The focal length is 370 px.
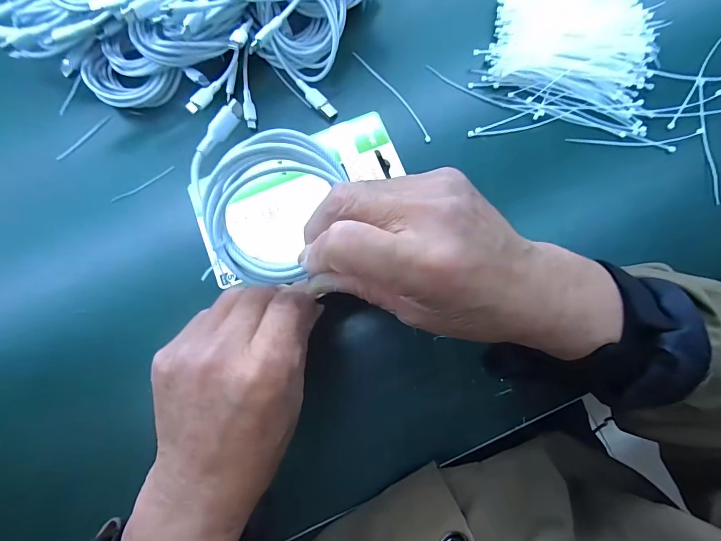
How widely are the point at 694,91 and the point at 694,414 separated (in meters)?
0.291

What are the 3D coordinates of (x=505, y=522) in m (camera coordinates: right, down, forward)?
(0.089, 0.155, 0.225)

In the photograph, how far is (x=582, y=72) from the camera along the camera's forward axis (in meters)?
0.336

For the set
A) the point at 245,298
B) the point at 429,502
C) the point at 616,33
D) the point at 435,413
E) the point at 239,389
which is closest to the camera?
the point at 239,389

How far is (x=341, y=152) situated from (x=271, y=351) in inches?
7.93

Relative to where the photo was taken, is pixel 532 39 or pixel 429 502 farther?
pixel 532 39

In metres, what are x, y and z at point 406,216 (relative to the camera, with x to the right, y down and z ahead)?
(0.021, -0.024, 0.168)

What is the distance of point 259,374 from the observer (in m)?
0.175

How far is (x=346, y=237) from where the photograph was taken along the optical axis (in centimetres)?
15.2

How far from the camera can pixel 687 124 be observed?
1.102 ft

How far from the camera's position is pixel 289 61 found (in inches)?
13.75

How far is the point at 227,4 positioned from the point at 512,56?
9.75 inches

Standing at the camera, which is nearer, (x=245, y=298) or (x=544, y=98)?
(x=245, y=298)

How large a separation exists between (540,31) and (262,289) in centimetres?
34.2

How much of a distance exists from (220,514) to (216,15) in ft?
1.171

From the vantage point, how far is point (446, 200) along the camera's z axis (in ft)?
0.546

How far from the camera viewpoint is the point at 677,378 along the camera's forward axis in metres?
0.202

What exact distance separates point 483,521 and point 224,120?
0.288 m

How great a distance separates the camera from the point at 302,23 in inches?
13.97

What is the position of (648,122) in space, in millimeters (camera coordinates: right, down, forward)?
(259, -133, 338)

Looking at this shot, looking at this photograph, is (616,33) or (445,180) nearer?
(445,180)

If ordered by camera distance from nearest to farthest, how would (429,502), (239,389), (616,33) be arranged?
1. (239,389)
2. (429,502)
3. (616,33)

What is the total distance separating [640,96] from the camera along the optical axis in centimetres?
33.6
